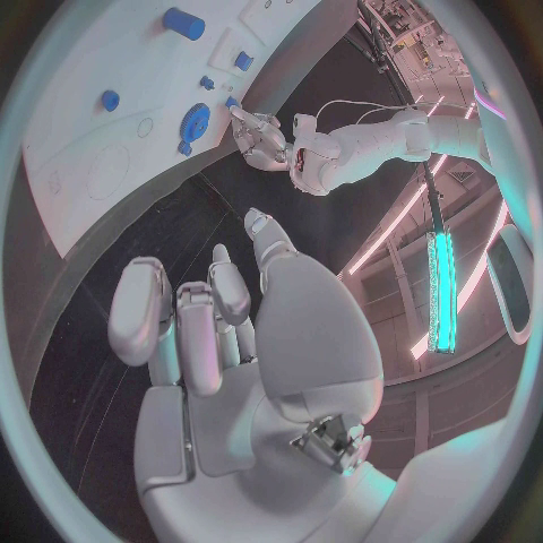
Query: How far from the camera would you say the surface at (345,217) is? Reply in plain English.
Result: From the look of it, the surface at (345,217) is 1.120 metres from the camera.
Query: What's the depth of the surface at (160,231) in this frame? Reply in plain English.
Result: From the look of it, the surface at (160,231) is 0.623 metres from the camera.
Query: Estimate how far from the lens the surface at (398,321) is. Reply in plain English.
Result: In this image, the depth of the surface at (398,321) is roughly 2.042 metres.
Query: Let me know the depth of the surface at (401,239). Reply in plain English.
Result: The distance between the lens and the surface at (401,239) is 2.312 metres.
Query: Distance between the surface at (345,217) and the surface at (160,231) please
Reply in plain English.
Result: Taking depth into account, the surface at (345,217) and the surface at (160,231) are 1.273 metres apart.
